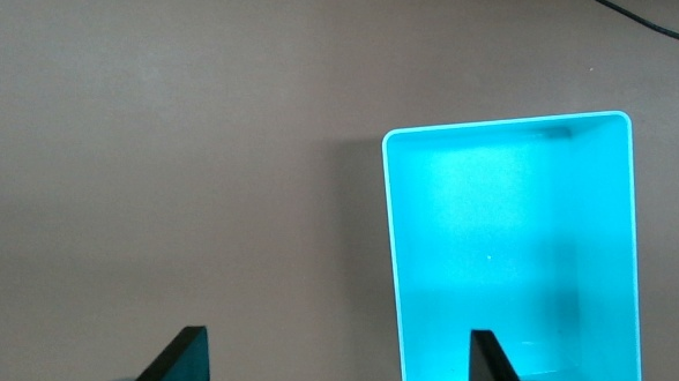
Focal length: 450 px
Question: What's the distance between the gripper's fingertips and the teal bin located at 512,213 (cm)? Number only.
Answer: 40.2

